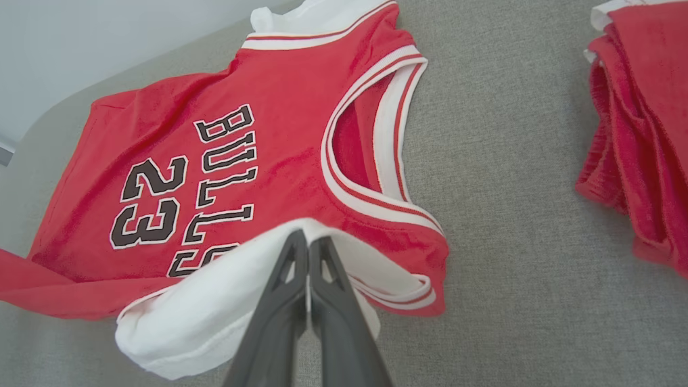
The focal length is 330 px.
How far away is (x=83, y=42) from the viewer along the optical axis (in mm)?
597

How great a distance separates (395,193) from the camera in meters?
0.202

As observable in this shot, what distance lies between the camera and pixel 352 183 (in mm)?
213

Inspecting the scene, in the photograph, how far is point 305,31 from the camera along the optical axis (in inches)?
12.19

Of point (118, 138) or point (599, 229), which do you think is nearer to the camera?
point (599, 229)

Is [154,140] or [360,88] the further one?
[154,140]

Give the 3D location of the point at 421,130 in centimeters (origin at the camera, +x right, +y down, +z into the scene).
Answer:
(5.1, -4.2, 22.8)

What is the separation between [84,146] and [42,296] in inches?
8.02

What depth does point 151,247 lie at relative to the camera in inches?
10.36

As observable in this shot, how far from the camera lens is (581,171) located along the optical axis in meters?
0.183

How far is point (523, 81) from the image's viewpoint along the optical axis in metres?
0.220

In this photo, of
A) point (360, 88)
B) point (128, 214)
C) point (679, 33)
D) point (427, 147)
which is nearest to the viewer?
point (679, 33)

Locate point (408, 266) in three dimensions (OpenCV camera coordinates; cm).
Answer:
(3.5, 4.0, 18.1)

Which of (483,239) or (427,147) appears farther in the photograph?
(427,147)

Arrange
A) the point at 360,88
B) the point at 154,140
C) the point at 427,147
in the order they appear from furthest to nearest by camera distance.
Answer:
the point at 154,140, the point at 360,88, the point at 427,147

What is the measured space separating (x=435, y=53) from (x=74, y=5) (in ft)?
2.095

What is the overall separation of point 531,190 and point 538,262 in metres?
0.040

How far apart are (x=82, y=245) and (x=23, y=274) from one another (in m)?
0.050

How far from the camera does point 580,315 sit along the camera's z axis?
0.166 meters

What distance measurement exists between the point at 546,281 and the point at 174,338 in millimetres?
177

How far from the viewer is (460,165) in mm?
209

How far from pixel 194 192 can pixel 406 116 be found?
17.9 cm

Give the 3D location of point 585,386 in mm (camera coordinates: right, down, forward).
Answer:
(114, 91, 157)
